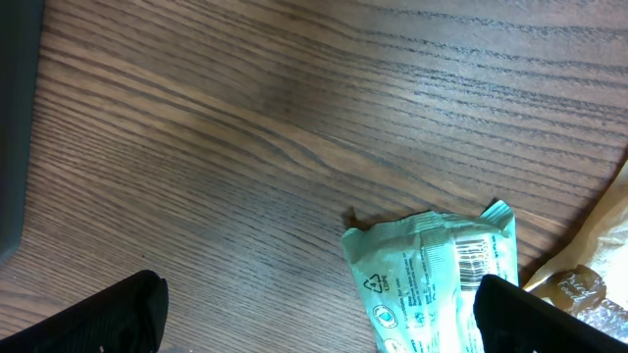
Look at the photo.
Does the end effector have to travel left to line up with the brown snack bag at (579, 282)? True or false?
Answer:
false
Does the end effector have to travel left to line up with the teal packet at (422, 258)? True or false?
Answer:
false
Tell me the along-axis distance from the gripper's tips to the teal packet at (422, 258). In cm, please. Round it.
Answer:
about 4 cm
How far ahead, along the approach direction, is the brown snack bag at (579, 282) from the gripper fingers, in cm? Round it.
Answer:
about 4 cm
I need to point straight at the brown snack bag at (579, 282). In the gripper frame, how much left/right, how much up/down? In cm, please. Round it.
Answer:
right: 12 cm, down: 3 cm
